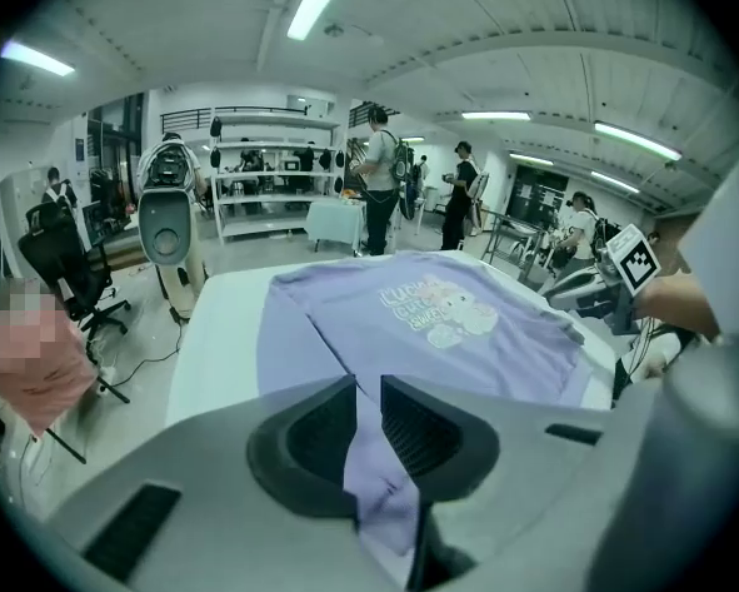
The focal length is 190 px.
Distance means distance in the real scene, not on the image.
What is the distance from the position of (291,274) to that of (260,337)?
6.02 inches

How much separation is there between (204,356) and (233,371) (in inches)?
2.11

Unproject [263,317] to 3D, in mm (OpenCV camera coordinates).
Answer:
(-165, 35, 271)

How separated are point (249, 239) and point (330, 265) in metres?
2.915

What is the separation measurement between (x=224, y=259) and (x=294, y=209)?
2.096 metres

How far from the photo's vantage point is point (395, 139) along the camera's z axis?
1.569m

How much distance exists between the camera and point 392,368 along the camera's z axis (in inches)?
8.72

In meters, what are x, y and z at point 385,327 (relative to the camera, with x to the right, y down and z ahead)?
(0.024, 0.047, 0.281)

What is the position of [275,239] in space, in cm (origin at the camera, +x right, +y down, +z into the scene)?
(-144.5, -85.8, 264.5)

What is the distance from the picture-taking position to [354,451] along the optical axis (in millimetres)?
144

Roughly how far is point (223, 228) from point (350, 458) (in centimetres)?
349.8

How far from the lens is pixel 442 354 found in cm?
24.9

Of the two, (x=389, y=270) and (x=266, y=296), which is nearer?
(x=266, y=296)

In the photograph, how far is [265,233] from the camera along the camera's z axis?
9.260ft

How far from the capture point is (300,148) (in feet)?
7.643

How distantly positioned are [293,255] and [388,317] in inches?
89.70

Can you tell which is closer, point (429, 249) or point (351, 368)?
point (351, 368)

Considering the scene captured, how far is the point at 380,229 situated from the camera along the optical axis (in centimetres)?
220.5

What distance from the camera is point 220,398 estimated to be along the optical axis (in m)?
0.160

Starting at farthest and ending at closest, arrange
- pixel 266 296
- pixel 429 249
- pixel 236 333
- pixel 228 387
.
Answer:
1. pixel 429 249
2. pixel 266 296
3. pixel 236 333
4. pixel 228 387

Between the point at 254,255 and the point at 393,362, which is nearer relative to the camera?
the point at 393,362

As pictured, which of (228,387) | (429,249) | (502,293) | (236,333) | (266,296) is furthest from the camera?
(429,249)

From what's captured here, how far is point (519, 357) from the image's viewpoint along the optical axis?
257 millimetres
